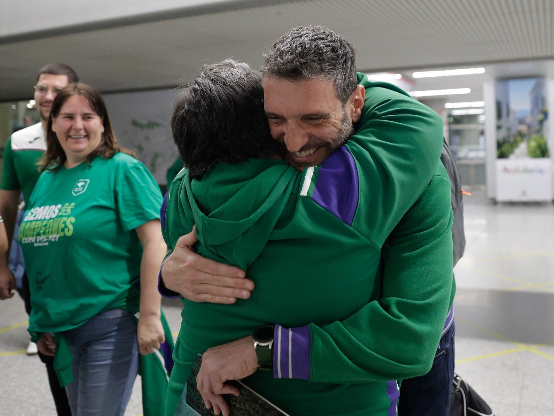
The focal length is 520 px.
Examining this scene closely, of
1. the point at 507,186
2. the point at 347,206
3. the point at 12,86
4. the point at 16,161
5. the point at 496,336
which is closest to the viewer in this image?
the point at 347,206

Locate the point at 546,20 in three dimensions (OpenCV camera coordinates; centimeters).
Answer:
(254, -176, 488)

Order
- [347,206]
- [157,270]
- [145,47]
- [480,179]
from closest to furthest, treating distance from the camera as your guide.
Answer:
[347,206] < [157,270] < [145,47] < [480,179]

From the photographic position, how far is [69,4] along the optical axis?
17.0 feet

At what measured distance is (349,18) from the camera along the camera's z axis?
4.95m

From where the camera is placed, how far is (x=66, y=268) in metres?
2.16

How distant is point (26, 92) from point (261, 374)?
11923 millimetres

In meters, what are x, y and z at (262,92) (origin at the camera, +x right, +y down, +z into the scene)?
(-0.04, -0.27, 1.24)

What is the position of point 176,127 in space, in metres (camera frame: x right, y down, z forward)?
(-0.24, -0.19, 1.26)

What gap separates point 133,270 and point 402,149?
5.02 ft

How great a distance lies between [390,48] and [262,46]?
5.06 feet

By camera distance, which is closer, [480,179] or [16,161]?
[16,161]

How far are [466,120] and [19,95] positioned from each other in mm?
25539

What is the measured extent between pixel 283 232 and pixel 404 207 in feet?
0.88

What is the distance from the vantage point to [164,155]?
1099 cm

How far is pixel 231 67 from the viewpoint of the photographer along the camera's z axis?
4.22 ft

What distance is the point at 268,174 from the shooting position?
3.69 feet

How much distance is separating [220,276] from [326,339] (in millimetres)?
272

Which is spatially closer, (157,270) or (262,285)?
(262,285)

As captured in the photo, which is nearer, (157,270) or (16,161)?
(157,270)

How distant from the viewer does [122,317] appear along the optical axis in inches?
88.4

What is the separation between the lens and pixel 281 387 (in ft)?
3.90

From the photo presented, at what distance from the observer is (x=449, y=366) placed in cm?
184
